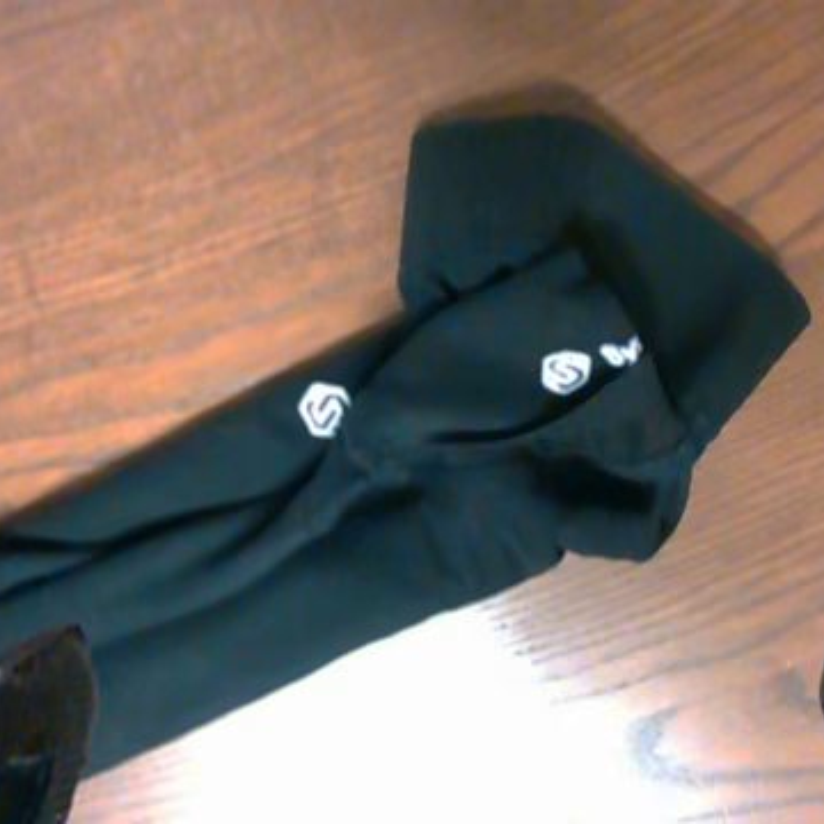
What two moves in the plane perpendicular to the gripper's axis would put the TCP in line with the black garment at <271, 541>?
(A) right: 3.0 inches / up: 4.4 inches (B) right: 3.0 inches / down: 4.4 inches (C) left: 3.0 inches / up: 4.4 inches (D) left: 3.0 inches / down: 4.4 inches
(D)
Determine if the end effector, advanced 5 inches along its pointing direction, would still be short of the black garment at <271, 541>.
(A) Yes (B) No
(A)
